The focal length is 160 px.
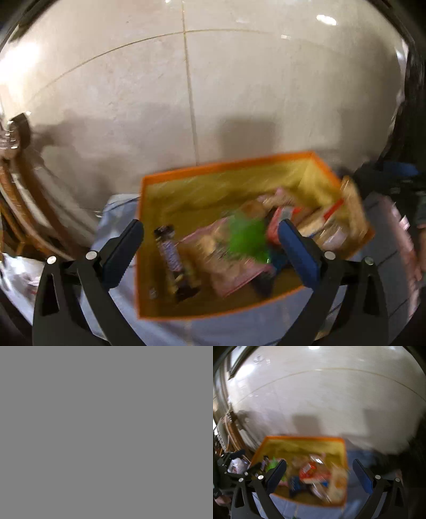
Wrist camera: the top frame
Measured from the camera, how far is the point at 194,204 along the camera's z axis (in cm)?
31.0

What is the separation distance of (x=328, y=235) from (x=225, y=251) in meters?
0.146

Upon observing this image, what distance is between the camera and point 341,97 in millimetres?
219

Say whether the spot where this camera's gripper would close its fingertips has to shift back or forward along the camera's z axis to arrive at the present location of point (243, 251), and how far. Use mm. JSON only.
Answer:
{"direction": "forward", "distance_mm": 59}

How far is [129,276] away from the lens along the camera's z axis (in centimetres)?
22.8

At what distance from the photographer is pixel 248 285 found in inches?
8.18

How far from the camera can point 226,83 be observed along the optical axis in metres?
0.221

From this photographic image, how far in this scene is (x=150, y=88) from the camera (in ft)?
0.720

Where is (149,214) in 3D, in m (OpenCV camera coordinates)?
(-0.094, 0.058, 0.236)

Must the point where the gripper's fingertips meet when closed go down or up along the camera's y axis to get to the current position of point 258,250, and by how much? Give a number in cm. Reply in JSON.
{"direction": "down", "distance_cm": 6.3}

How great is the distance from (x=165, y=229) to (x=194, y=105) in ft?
0.634

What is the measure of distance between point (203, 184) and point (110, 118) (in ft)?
0.697

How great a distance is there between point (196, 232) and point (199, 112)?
0.184m

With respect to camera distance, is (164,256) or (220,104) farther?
(220,104)

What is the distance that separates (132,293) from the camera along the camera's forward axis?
0.672 feet

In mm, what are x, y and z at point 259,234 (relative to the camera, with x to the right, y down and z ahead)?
(69, 81, 213)

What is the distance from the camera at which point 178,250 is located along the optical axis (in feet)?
0.640

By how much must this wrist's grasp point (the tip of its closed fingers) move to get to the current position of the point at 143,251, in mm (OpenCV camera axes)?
(-83, 58, 46)

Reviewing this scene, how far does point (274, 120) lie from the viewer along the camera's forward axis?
26.4cm

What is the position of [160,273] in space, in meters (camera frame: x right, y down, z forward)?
(-0.070, 0.139, 0.196)

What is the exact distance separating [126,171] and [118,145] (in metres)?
0.067

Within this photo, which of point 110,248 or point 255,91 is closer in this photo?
point 110,248

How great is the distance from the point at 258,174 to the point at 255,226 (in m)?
0.109

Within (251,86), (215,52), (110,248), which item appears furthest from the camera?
(251,86)

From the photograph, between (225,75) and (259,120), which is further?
(259,120)

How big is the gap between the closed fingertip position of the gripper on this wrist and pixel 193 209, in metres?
0.192

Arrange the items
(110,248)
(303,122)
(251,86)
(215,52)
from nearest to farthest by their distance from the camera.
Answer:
(110,248), (215,52), (251,86), (303,122)
